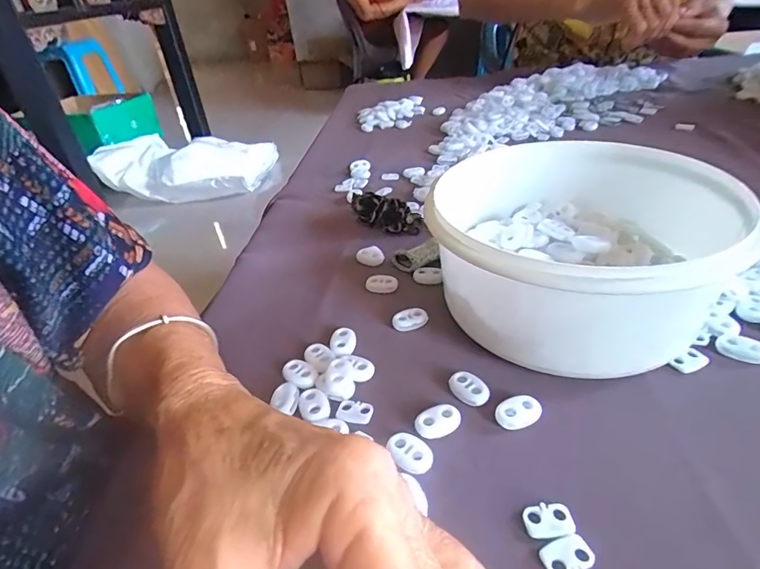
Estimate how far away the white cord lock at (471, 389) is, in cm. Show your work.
Endpoints: (451, 375), (487, 401)
Physical size ≈ 2.3 cm
Apparent size = √((487 − 451)² + (401 − 375)²) = 44 px
Focal length ≈ 450 px
Depth = focal length × physical size / apparent size = 450 × 2.3 / 44 = 23.5 cm
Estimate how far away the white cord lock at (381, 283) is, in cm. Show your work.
Endpoints: (365, 284), (398, 284)
Physical size ≈ 2.3 cm
Apparent size = 398 − 365 = 33 px
Depth = focal length × physical size / apparent size = 450 × 2.3 / 33 = 31.4 cm
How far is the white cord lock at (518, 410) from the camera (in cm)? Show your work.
Endpoints: (494, 412), (542, 412)
Physical size ≈ 2.3 cm
Apparent size = 542 − 494 = 48 px
Depth = focal length × physical size / apparent size = 450 × 2.3 / 48 = 21.6 cm
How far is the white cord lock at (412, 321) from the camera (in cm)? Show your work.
Endpoints: (391, 324), (428, 315)
Physical size ≈ 2.4 cm
Apparent size = √((428 − 391)² + (324 − 315)²) = 38 px
Depth = focal length × physical size / apparent size = 450 × 2.4 / 38 = 28.4 cm
